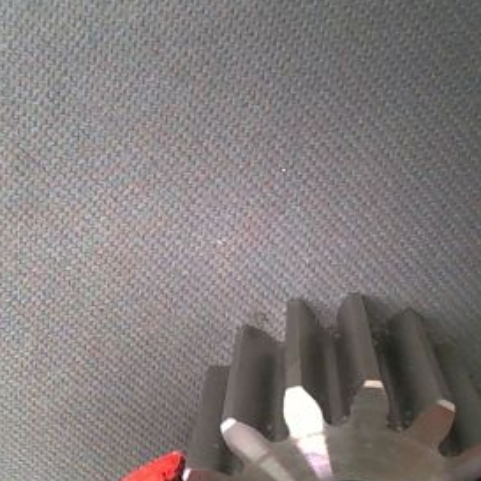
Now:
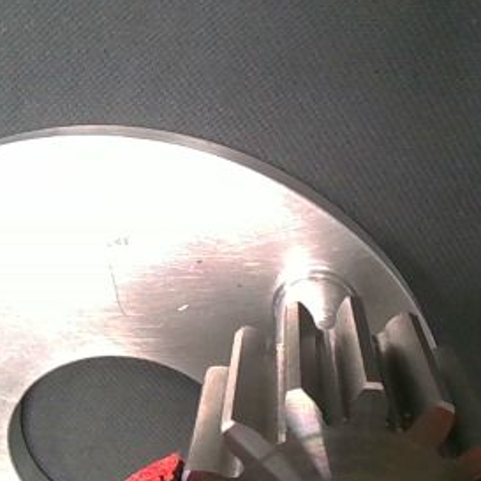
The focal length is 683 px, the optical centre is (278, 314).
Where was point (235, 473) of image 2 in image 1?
moved
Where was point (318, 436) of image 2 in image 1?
moved
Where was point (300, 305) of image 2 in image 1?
moved
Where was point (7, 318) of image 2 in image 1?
out of view
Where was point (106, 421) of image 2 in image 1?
out of view
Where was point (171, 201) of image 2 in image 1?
out of view
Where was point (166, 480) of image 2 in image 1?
on the gripper
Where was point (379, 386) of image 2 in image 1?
on the gripper
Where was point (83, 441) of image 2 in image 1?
out of view
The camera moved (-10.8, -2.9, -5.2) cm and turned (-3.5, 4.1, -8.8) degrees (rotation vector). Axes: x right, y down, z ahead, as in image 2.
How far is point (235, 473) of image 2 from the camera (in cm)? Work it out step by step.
In image 1: it moved, so can't triangulate
Depth: about 7.8 cm
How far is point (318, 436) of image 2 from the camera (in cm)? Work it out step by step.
In image 1: it moved, so can't triangulate
Depth: about 7.5 cm
